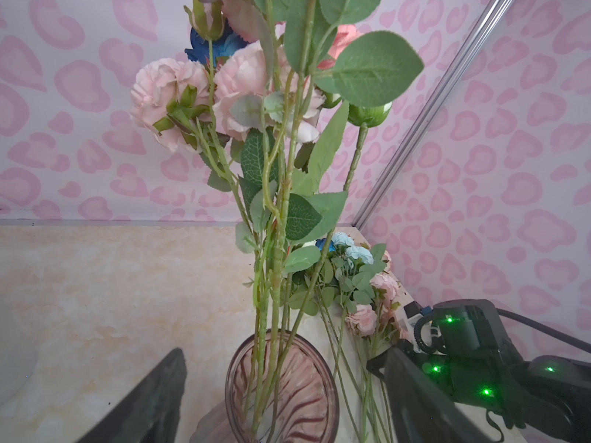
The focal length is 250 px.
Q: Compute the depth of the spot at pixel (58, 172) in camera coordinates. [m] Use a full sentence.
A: The depth at the spot at pixel (58, 172) is 0.432 metres.
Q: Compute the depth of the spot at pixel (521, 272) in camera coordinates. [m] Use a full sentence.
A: The depth at the spot at pixel (521, 272) is 0.593 metres.
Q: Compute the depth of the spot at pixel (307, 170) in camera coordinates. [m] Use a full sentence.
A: The depth at the spot at pixel (307, 170) is 0.187 metres.
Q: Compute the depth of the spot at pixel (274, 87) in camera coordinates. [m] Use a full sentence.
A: The depth at the spot at pixel (274, 87) is 0.147 metres.
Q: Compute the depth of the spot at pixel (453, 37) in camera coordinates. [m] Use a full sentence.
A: The depth at the spot at pixel (453, 37) is 0.635 metres.
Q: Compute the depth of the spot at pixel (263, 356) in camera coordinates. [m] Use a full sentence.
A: The depth at the spot at pixel (263, 356) is 0.216 metres.
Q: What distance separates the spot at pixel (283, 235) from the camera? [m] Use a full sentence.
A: From the lens, the spot at pixel (283, 235) is about 0.170 metres away.
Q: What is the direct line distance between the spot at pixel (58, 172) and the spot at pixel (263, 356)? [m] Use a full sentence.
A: distance from the spot at pixel (58, 172) to the spot at pixel (263, 356) is roughly 0.501 metres
